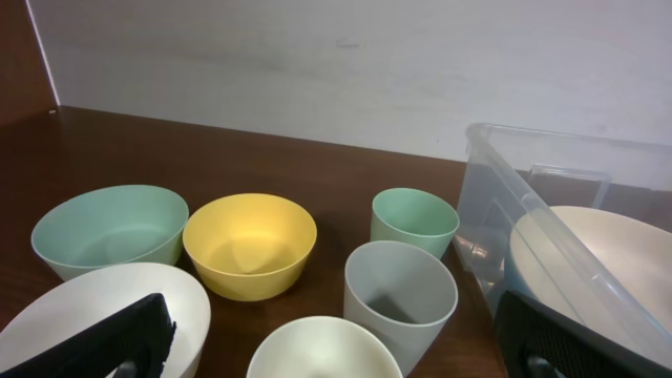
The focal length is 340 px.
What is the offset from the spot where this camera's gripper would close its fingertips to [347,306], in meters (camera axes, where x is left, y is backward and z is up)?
(-0.007, -0.137, -0.046)

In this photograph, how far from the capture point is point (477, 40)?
519mm

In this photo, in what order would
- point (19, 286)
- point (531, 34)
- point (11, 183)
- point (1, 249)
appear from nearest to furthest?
point (19, 286)
point (1, 249)
point (11, 183)
point (531, 34)

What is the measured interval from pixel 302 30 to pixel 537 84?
38.4 cm

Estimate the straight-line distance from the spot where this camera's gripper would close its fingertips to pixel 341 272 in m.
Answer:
0.256

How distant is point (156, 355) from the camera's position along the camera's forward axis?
8.9cm

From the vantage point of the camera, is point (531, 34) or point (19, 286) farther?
point (531, 34)

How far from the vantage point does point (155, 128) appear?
1.951ft

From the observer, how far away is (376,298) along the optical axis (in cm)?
28.5

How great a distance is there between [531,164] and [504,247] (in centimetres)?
13.7

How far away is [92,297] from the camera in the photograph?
23.9 centimetres

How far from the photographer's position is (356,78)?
0.565m

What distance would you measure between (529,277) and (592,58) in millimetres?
444

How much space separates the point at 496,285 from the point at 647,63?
47.2cm

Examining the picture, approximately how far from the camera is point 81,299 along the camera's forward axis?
234 mm

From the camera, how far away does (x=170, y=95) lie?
60.7 centimetres

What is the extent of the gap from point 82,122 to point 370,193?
0.514 meters

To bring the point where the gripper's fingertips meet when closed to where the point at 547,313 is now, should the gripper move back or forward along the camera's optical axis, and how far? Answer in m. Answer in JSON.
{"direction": "back", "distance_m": 0.018}

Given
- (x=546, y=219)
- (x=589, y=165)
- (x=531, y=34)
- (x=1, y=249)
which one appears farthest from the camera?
(x=531, y=34)

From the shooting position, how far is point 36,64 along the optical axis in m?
0.580

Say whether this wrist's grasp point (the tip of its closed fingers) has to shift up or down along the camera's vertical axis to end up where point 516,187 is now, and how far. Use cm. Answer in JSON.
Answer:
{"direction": "up", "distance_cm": 3.6}

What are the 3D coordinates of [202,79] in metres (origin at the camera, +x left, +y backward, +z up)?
(0.235, -0.588, 0.192)

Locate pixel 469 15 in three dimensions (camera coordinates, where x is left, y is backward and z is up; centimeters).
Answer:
(-19.7, -50.4, 26.0)

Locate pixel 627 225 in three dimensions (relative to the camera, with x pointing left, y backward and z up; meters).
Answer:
(-0.296, -0.345, -0.036)

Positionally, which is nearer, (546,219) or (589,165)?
(546,219)

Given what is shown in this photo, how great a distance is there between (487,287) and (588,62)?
1.384 ft

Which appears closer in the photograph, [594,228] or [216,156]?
[594,228]
